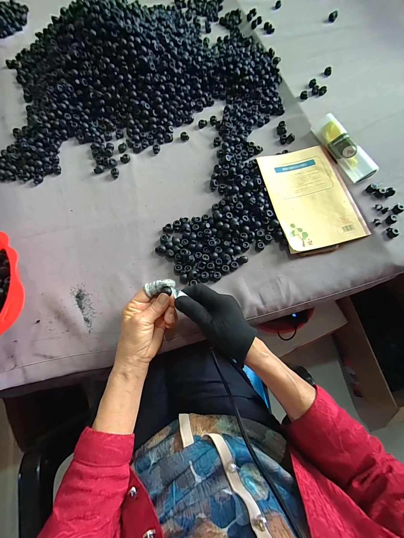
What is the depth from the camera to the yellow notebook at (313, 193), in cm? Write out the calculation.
Edges: (298, 150), (333, 246)
Physical span across the line of sight: about 18.9 cm
Apparent span = sqrt((333 - 298)^2 + (246 - 150)^2) = 102 px
Focal length: about 240 px
Distance from the camera = focal length * physical span / apparent span = 240 * 18.9 / 102 = 44.5 cm
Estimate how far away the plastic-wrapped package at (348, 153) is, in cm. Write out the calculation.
Edges: (319, 120), (369, 177)
Physical span across the line of sight: about 14.6 cm
Apparent span = sqrt((369 - 319)^2 + (177 - 120)^2) = 76 px
Distance from the camera = focal length * physical span / apparent span = 240 * 14.6 / 76 = 46.1 cm
